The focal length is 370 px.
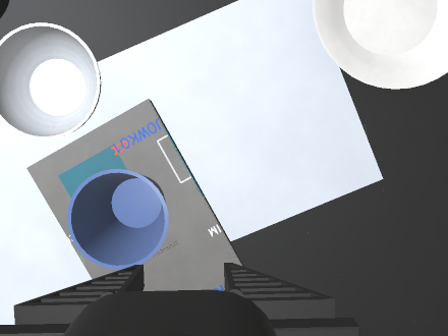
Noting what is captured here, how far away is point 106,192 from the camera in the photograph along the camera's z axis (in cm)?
33.6

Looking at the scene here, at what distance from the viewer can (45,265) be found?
1.255 feet

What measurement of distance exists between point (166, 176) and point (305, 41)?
195 millimetres

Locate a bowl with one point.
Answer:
(42, 81)

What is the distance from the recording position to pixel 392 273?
0.40 meters

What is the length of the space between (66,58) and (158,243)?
0.21 m

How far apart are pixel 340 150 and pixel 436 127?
3.93 inches

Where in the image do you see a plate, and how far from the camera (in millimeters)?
(398,29), 379 millimeters

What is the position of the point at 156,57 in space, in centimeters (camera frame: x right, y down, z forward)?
(-7.0, -11.3, 37.3)

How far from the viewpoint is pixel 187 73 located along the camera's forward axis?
376mm

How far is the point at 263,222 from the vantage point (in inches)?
15.36

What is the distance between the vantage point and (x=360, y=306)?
402mm

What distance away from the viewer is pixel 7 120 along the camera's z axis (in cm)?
33.5

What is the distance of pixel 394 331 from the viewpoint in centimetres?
40.5

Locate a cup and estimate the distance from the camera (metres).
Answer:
(118, 218), 0.358 metres

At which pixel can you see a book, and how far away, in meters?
(161, 161), 0.360 meters

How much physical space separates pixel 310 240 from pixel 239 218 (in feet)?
0.26

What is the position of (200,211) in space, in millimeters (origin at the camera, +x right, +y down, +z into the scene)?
(-23, 43, 365)
